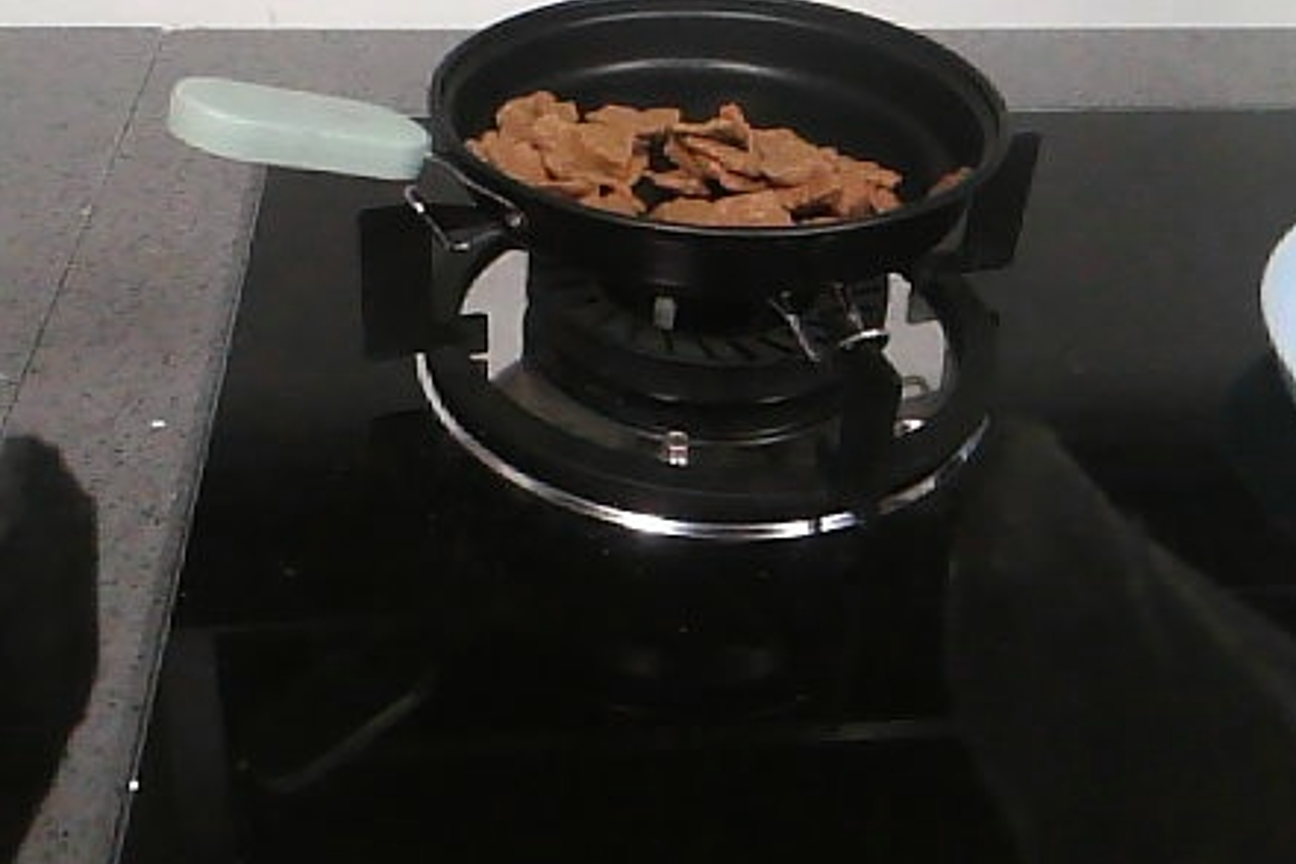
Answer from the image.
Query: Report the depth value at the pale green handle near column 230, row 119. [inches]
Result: 12.9
